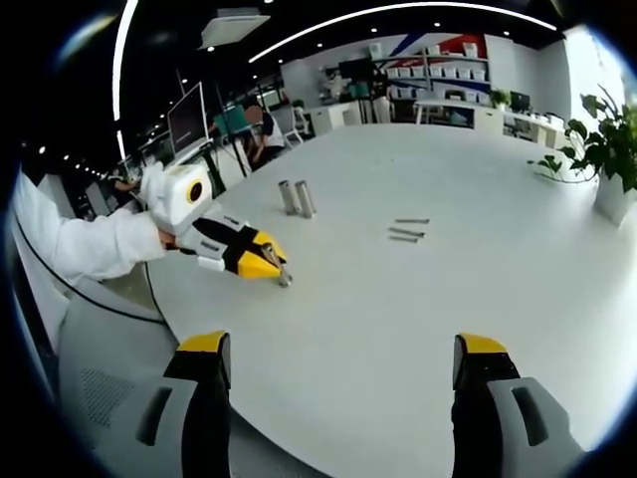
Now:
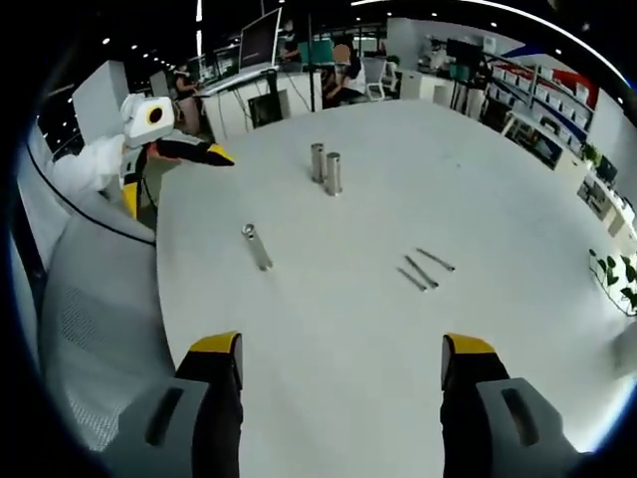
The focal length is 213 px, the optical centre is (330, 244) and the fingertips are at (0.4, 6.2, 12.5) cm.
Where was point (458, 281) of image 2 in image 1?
[437, 227]
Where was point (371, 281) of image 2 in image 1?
[374, 253]
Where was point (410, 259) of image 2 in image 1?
[394, 228]
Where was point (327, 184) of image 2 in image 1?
[303, 210]
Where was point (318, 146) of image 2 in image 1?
[284, 183]
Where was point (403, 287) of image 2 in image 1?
[398, 247]
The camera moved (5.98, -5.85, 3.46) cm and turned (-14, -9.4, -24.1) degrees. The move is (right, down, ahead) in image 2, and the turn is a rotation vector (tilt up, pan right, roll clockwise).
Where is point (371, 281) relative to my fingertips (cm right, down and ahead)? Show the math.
Match in image 1: (374, 253)
Lens distortion: small
Corrected for the turn = (374, 253) rotated by (14, 9.4, 24.1) degrees = (415, 227)
Shift in y = 227 - 281 = -54 px
Pixels from centre = 227 - 244 = -17 px
Depth = (focal length * move down - pixels from centre * move ahead) / shift = (213 * (-5.85) - (-17) * 3.46) / (-54) = (-1246.05 - (-58.82)) / (-54) = -1187.23 / (-54) = 22.0 cm
Right of the camera = (x - centre x) * depth / focal length = (371 - 330) * 22.0 / 213 = 4.2 cm
Down from the camera = (y - centre y) * depth / focal length = (281 - 244) * 22.0 / 213 = 3.8 cm
Offset = (right, down, depth) - fingertips = (4.2, 3.8, 22.0) - (0.4, 6.2, 12.5) = (3.8, -2.4, 9.5) cm
Would closing now pinch that exact spot? no
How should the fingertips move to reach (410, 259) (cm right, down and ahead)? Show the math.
Match in image 1: (394, 228)
Lens distortion: small
Corrected for the turn = (394, 228) rotated by (14, 9.4, 24.1) degrees = (449, 211)
Shift in y = 211 - 259 = -48 px
Pixels from centre = 211 - 244 = -33 px
Depth = (focal length * move down - pixels from centre * move ahead) / shift = (213 * (-5.85) - (-33) * 3.46) / (-48) = (-1246.05 - (-114.18)) / (-48) = -1131.87 / (-48) = 23.6 cm
Right of the camera: about 9.3 cm
Down from the camera: about 1.8 cm
Offset = (right, down, depth) - fingertips = (9.3, 1.8, 23.6) - (0.4, 6.2, 12.5) = (8.9, -4.4, 11.1) cm
Would closing now pinch that exact spot? no
